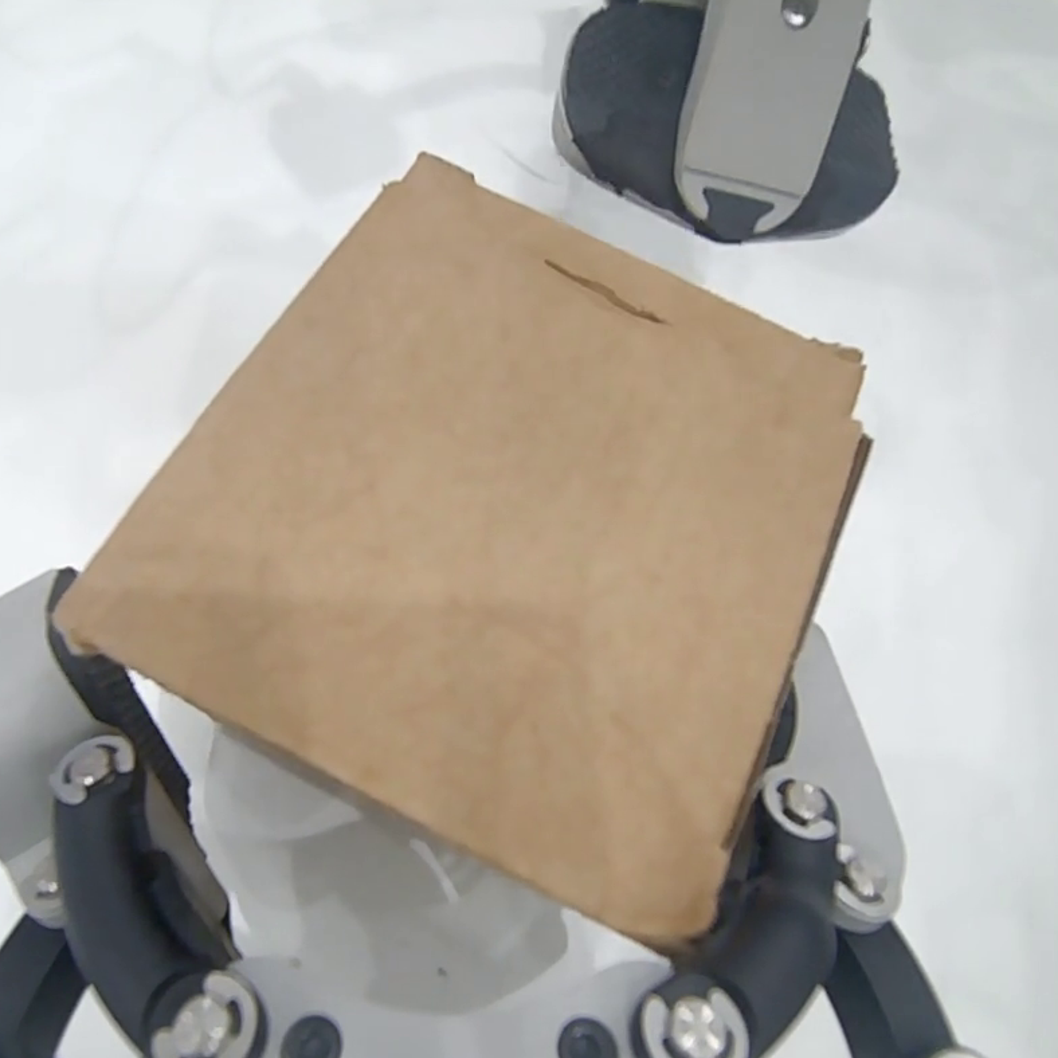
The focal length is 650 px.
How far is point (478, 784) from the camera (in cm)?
7.2
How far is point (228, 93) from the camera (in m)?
0.206
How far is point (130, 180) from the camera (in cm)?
19.1
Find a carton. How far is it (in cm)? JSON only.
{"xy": [498, 525], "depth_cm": 8.3}
